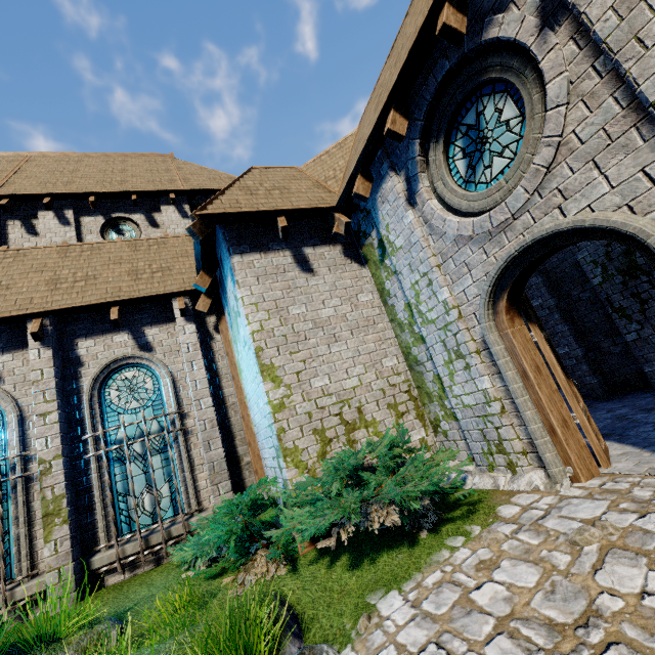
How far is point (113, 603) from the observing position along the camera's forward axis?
5.54 metres

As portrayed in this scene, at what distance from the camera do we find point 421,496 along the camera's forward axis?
405 centimetres

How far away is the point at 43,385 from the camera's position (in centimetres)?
700

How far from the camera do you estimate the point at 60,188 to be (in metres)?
11.9

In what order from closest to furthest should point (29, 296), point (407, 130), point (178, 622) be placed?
point (178, 622), point (407, 130), point (29, 296)

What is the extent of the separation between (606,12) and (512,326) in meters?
3.23

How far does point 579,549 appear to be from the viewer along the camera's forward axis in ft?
9.64

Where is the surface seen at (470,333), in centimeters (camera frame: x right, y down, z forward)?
(218, 9, 501)

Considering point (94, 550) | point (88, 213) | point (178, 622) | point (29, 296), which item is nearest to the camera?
point (178, 622)

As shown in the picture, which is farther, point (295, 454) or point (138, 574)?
point (138, 574)

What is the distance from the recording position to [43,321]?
24.3 ft

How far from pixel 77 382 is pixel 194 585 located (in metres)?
5.21

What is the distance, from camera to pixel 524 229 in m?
3.98

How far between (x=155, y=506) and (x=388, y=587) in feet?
19.2

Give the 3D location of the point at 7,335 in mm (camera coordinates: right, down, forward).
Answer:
(-7313, 176, 7488)

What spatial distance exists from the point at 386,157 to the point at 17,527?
999cm

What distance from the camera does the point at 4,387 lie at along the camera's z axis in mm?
7133

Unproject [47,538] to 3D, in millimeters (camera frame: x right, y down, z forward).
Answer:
(-5272, 3980, 6168)

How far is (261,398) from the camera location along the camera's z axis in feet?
20.4

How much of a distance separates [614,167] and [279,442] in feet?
18.3

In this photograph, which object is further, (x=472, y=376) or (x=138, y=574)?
(x=138, y=574)

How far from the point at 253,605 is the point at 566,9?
22.7 feet

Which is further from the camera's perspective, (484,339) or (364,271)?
(364,271)
